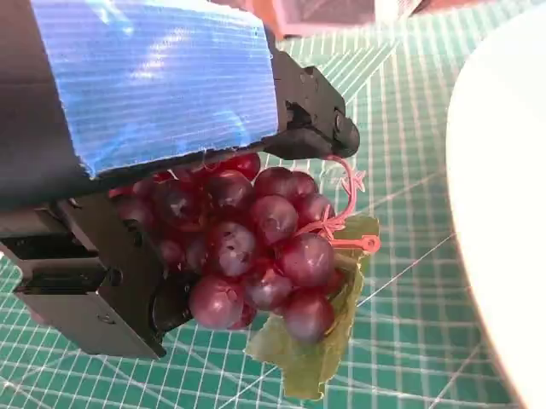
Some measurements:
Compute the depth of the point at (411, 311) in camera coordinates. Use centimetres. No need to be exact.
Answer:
Estimated at 14 centimetres.
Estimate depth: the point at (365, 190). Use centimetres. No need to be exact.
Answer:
Maybe 19 centimetres.
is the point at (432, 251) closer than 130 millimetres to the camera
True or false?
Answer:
false
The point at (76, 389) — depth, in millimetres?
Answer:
Looks like 164 millimetres.
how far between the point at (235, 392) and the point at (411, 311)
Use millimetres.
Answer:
Somewhere around 84 millimetres.
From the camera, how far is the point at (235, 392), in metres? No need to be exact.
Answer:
Somewhere near 0.14 metres.
